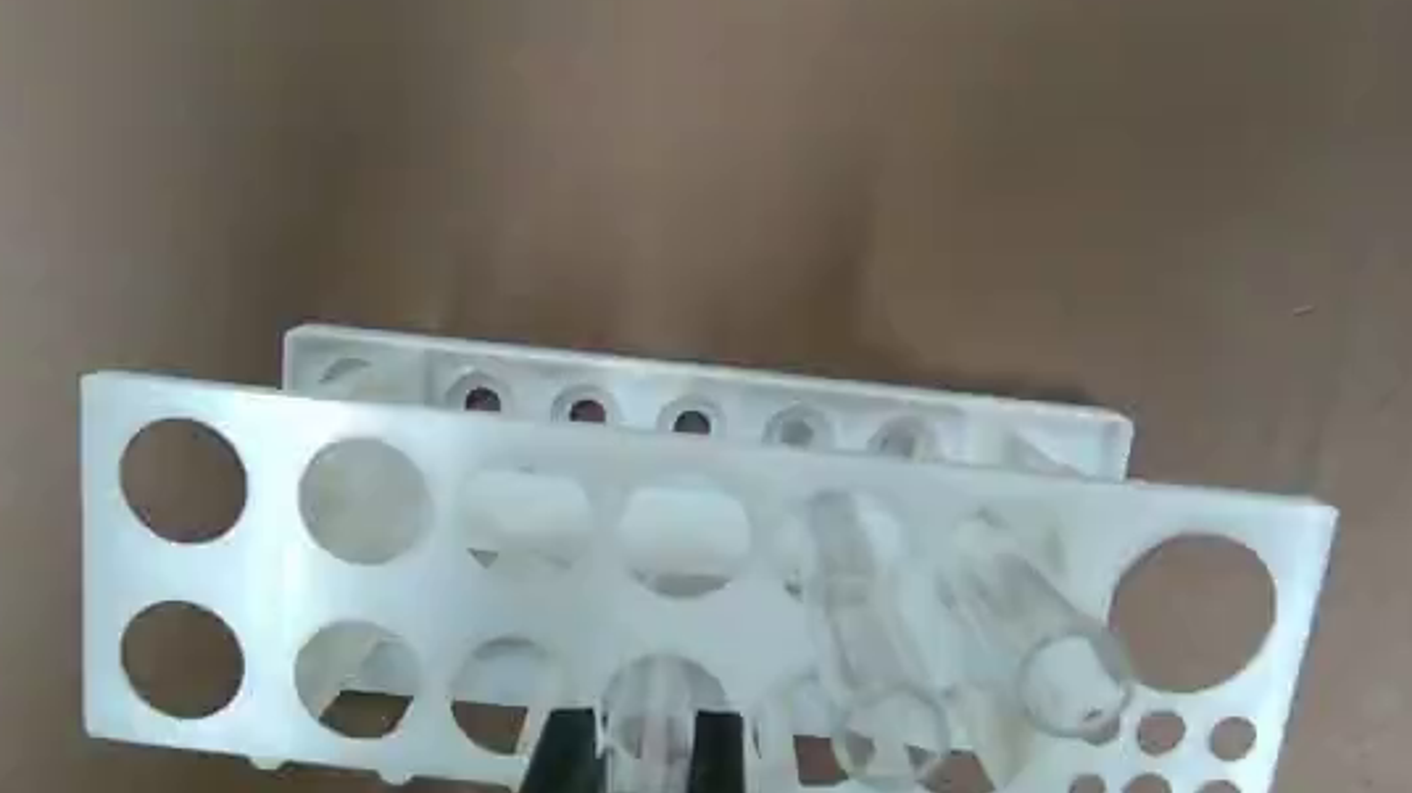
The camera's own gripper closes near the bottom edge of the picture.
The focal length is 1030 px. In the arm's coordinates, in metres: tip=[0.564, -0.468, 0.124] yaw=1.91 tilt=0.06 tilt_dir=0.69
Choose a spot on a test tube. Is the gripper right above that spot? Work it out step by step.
Test tube: at (889, 712)
Going straight down, the gripper lands at: (648, 766)
Error right in the picture ≈ 0.040 m
Error up in the picture ≈ 0.000 m
Picture right, in the arm's axes = (cos(yaw), sin(yaw)) = (cos(1.91), sin(1.91)) = (-0.333, 0.943)
Picture up, in the arm's axes = (-sin(yaw), cos(yaw)) = (-0.943, -0.333)
Move = error right × picture right + error up × picture up = 0.040 × (-0.333, 0.943) + 0.000 × (-0.943, -0.333) = (-0.013, 0.038) m
New position = tip + move = (0.564, -0.468) + (-0.013, 0.038) = (0.551, -0.430) m
Distance to move = √((-0.013)² + 0.038²) = 0.040 m
Lined up (within 0.02 m)? 0.040 ≥ 0.02, so no
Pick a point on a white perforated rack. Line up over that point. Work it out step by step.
White perforated rack: at (567, 617)
Going straight down, the gripper lands at: (648, 766)
Error right in the picture ≈ -0.015 m
Error up in the picture ≈ 0.014 m
Picture right, in the arm's axes = (cos(yaw), sin(yaw)) = (cos(1.91), sin(1.91)) = (-0.333, 0.943)
Picture up, in the arm's axes = (-sin(yaw), cos(yaw)) = (-0.943, -0.333)
Move = error right × picture right + error up × picture up = -0.015 × (-0.333, 0.943) + 0.014 × (-0.943, -0.333) = (-0.008, -0.019) m
New position = tip + move = (0.564, -0.468) + (-0.008, -0.019) = (0.556, -0.487) m
Distance to move = √((-0.008)² + (-0.019)²) = 0.021 m
Lined up before moving (within 0.02 m)? 0.021 ≥ 0.02, so no
